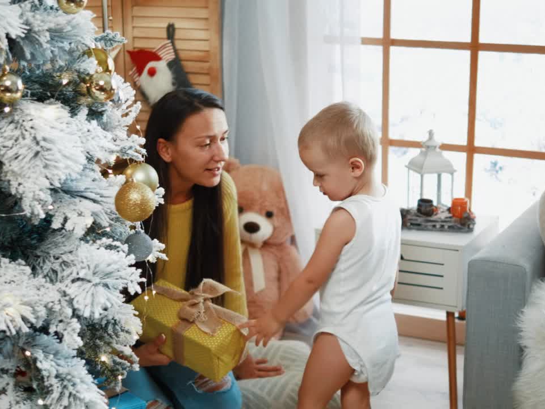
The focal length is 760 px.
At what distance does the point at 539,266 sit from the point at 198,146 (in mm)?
995

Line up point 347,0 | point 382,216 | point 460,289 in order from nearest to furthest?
point 382,216
point 460,289
point 347,0

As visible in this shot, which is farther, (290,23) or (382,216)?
(290,23)

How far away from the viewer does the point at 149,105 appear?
3135 mm

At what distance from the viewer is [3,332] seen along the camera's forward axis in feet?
3.81

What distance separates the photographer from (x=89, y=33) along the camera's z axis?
1.19m

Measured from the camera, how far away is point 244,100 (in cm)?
312

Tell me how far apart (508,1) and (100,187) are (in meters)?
2.05

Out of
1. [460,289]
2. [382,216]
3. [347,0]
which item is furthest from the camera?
[347,0]

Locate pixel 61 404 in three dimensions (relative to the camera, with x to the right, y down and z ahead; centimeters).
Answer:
(-32, 30, 115)

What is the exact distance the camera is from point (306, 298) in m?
1.80

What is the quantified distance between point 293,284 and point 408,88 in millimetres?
1458

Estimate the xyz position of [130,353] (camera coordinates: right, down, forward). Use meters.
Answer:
(-0.24, 0.25, 1.28)

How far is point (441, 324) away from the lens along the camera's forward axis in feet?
9.76

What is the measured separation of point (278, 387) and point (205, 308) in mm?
509

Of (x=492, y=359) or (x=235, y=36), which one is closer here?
(x=492, y=359)

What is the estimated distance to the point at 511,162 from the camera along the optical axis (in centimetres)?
289

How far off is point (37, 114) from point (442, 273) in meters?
1.59

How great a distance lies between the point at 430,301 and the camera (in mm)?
2420

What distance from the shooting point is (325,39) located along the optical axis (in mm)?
2859

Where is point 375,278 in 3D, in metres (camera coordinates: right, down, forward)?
(0.25, 0.18, 1.80)

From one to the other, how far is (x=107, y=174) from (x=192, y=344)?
20.2 inches

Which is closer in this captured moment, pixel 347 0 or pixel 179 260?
pixel 179 260
